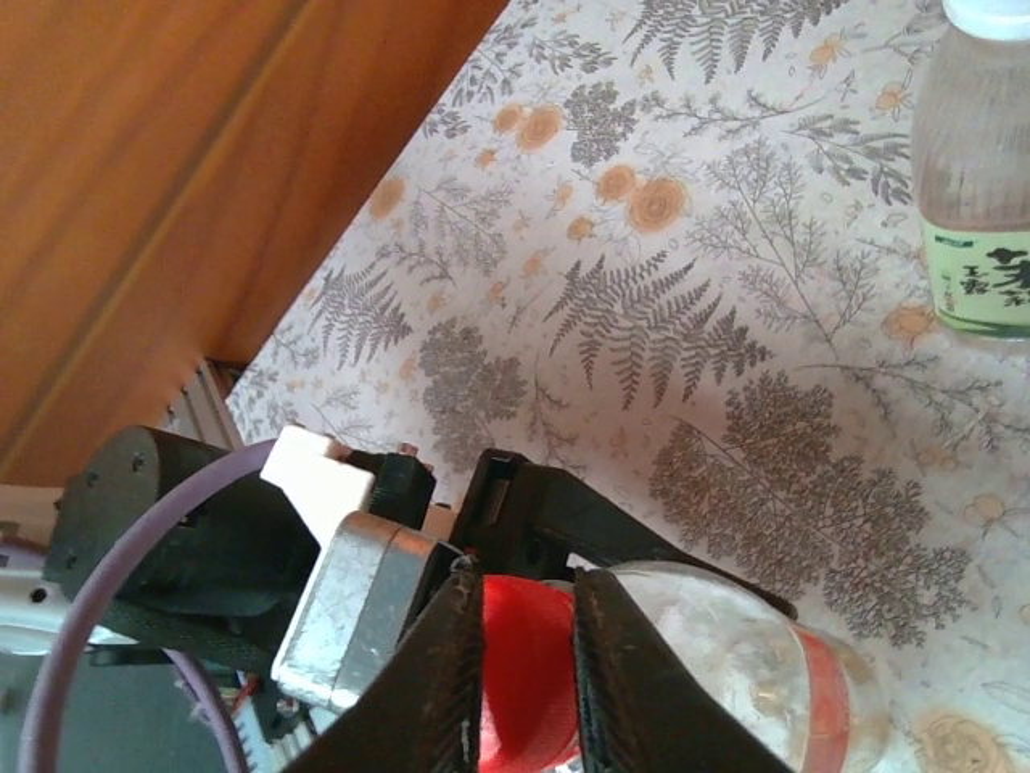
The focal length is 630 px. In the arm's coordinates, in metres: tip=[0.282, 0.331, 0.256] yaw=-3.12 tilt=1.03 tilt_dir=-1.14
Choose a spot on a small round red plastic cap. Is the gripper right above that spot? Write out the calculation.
Small round red plastic cap: at (531, 723)
Spot straight below the gripper: (544, 604)
Gap right in the image ≈ -0.003 m
Gap up in the image ≈ -0.017 m
Image right, in the arm's axes = (cos(yaw), sin(yaw)) = (cos(-3.12), sin(-3.12)) = (-1.000, -0.022)
Image up, in the arm's axes = (-sin(yaw), cos(yaw)) = (0.022, -1.000)
Move = gap right × image right + gap up × image up = -0.003 × (-1.000, -0.022) + (-0.017) × (0.022, -1.000) = (0.003, 0.017) m
New position = tip + move = (0.282, 0.331) + (0.003, 0.017) = (0.285, 0.348) m
Length of the move = √(0.003² + 0.017²) = 0.017 m
Lined up (within 0.02 m)? 0.017 < 0.02, so yes
